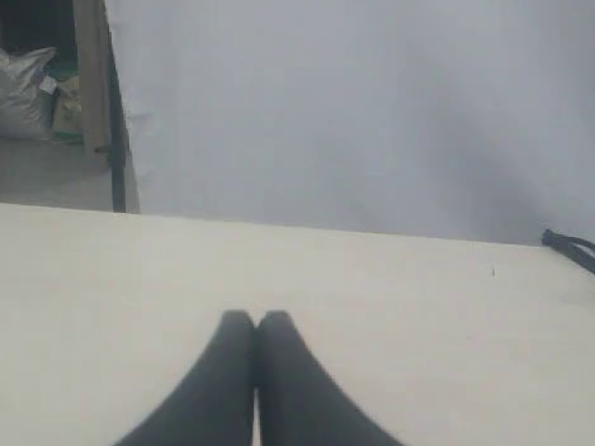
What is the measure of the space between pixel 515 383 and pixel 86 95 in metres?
2.481

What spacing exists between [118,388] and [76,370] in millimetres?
40

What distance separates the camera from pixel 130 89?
1.003 meters

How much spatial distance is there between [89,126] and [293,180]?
1942 millimetres

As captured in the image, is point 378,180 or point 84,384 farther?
point 378,180

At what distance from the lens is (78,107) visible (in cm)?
299.9

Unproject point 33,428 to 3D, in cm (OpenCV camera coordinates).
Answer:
(-17.1, 13.4, 40.4)

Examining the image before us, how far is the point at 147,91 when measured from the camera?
3.281ft

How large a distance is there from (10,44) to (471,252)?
312.7cm

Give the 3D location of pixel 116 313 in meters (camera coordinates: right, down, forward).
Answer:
(-0.159, 0.079, 0.541)

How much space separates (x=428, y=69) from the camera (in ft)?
3.108

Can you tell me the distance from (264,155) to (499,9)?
0.407m

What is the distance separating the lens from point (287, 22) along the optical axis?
934 mm

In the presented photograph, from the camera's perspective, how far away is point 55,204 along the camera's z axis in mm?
2495

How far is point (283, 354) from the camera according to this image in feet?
0.311

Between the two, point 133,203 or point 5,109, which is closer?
point 133,203

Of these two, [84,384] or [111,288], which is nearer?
[84,384]

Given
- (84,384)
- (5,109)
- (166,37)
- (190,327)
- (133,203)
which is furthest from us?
(5,109)

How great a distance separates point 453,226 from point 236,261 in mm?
488

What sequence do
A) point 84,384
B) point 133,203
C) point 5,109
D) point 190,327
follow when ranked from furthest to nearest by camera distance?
1. point 5,109
2. point 133,203
3. point 190,327
4. point 84,384

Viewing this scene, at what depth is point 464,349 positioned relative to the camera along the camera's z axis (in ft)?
1.763

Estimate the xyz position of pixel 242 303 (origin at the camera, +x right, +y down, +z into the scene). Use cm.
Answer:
(-5.0, 7.4, 57.6)

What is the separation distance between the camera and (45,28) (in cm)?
311.7
